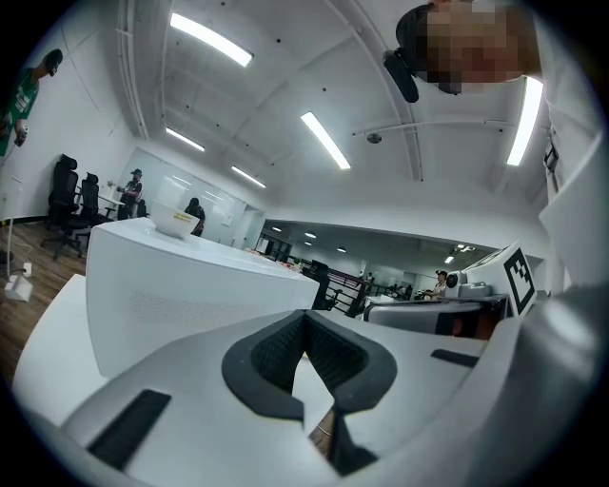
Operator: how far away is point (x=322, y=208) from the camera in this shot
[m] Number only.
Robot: 4.10
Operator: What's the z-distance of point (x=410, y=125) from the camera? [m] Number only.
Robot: 1.28
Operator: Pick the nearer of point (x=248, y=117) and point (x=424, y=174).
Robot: point (x=424, y=174)
